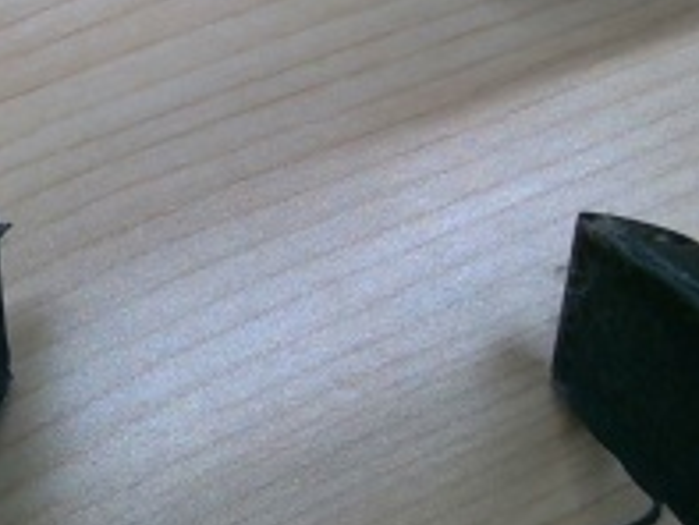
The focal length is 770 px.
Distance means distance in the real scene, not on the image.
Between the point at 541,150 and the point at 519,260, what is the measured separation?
2.0 cm

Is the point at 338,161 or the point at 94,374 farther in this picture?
the point at 338,161

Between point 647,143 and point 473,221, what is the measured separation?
33 mm

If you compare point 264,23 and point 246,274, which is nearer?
point 246,274

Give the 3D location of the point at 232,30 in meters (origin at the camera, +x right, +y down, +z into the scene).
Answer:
(-0.020, -0.040, 0.130)

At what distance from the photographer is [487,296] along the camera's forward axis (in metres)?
0.115

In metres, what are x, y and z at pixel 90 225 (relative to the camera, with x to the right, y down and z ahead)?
(-0.038, -0.006, 0.110)

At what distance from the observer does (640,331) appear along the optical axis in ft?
0.275

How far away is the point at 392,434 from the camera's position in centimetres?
10.4

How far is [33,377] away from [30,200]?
0.092 ft

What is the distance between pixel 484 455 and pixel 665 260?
0.119 ft

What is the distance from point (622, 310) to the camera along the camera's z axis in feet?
0.283

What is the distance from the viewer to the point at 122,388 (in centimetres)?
10.0

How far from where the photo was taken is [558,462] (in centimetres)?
10.6

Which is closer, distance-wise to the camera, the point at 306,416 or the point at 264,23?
the point at 306,416

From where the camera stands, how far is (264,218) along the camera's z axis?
11.5cm

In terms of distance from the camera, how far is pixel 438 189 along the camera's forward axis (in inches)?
4.79

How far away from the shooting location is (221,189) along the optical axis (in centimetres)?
11.6

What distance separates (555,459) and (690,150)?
5.6cm

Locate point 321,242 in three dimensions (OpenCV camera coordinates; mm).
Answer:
(-5, -3, 115)
